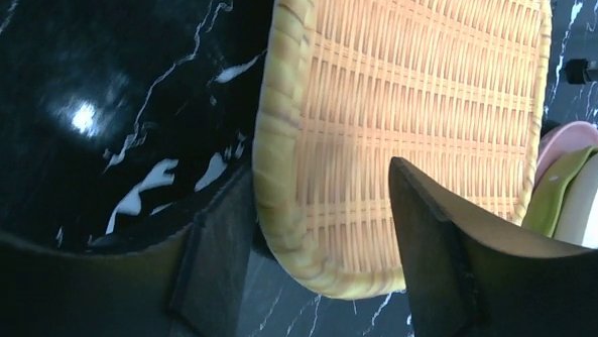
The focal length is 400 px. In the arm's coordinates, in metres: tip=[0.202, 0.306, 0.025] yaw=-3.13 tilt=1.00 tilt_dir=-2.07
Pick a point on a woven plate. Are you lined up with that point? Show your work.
Woven plate: pixel (410, 26)
Going straight down, the gripper lands at: (316, 166)
Error right in the image ≈ 0.064 m
Error up in the image ≈ 0.061 m
Image right, in the arm's axes = (cos(yaw), sin(yaw)) = (cos(-3.13), sin(-3.13)) = (-1.000, -0.012)
Image up, in the arm's axes = (-sin(yaw), cos(yaw)) = (0.012, -1.000)
Move = error right × image right + error up × image up = 0.064 × (-1.000, -0.012) + 0.061 × (0.012, -1.000) = (-0.063, -0.062) m
New position = tip + move = (0.202, 0.306) + (-0.063, -0.062) = (0.139, 0.244) m
Distance to move = √((-0.063)² + (-0.062)²) = 0.088 m
Lined up (within 0.02 m)? 0.088 ≥ 0.02, so no
